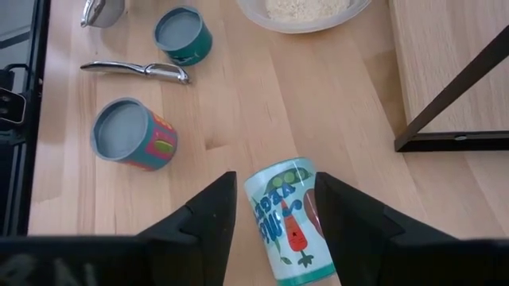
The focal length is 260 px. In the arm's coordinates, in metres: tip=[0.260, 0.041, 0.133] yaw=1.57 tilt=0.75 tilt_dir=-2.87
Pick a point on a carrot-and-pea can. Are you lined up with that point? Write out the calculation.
Carrot-and-pea can: at (280, 187)
Going straight down, the gripper lands at: (297, 208)
Error right in the image ≈ -0.011 m
Error up in the image ≈ 0.015 m
Image right, in the arm's axes = (cos(yaw), sin(yaw)) = (cos(1.57), sin(1.57)) = (0.001, 1.000)
Image up, in the arm's axes = (-sin(yaw), cos(yaw)) = (-1.000, 0.001)
Move = error right · image right + error up · image up = -0.011 · (0.001, 1.000) + 0.015 · (-1.000, 0.001) = (-0.015, -0.011) m
Goal = tip + move = (0.260, 0.041) + (-0.015, -0.011) = (0.245, 0.030) m
Length of the move = √((-0.015)² + (-0.011)²) = 0.019 m
Lined up (within 0.02 m)? 0.019 < 0.02, so yes
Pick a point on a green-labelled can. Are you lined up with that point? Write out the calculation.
Green-labelled can: at (183, 36)
Going straight down, the gripper lands at: (297, 208)
Error right in the image ≈ -0.124 m
Error up in the image ≈ 0.203 m
Image right, in the arm's axes = (cos(yaw), sin(yaw)) = (cos(1.57), sin(1.57)) = (0.001, 1.000)
Image up, in the arm's axes = (-sin(yaw), cos(yaw)) = (-1.000, 0.001)
Move = error right · image right + error up · image up = -0.124 · (0.001, 1.000) + 0.203 · (-1.000, 0.001) = (-0.203, -0.124) m
Goal = tip + move = (0.260, 0.041) + (-0.203, -0.124) = (0.057, -0.083) m
Length of the move = √((-0.203)² + (-0.124)²) = 0.238 m
Lined up (within 0.02 m)? 0.238 ≥ 0.02, so no
